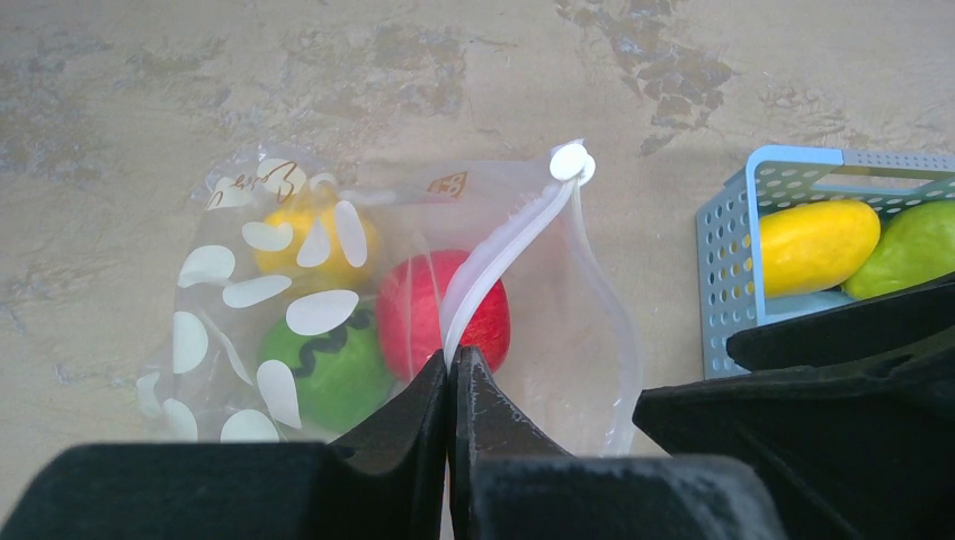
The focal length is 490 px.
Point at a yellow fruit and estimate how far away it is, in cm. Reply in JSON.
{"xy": [817, 236], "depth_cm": 31.9}
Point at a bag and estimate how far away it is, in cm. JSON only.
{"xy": [342, 278], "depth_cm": 26.5}
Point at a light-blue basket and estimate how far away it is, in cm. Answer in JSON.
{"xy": [777, 185], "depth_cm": 32.8}
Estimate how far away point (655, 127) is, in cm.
39.0
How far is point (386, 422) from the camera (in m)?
0.086
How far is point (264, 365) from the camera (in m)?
0.241
